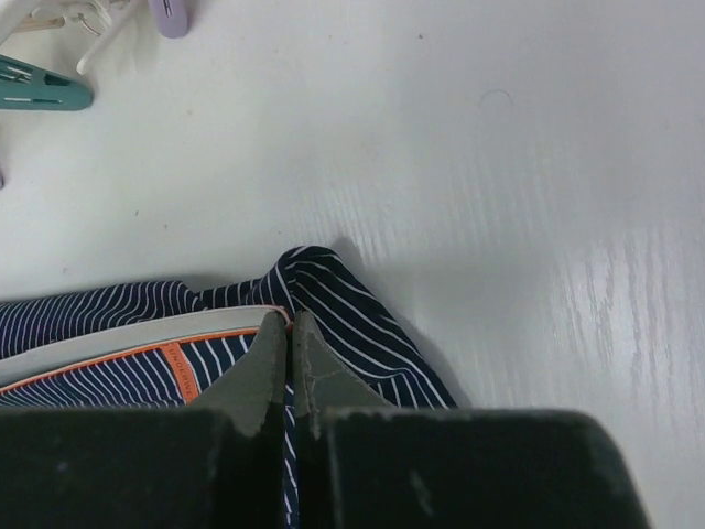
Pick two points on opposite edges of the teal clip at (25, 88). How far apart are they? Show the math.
Physical size ≈ 2.5 cm
Endpoints: (25, 110), (27, 62)
Size in the image = √((27 − 25)² + (110 − 62)²) = 48 px
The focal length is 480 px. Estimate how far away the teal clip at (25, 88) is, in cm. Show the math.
Distance = focal length × physical size / size in the image = 480 × 2.5 / 48 = 25.0 cm
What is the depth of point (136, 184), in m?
0.249
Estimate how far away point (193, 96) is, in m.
0.226
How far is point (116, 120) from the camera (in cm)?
25.1
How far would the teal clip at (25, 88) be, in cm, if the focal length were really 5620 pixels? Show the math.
Distance = focal length × physical size / size in the image = 5620 × 2.5 / 48 = 292.7 cm
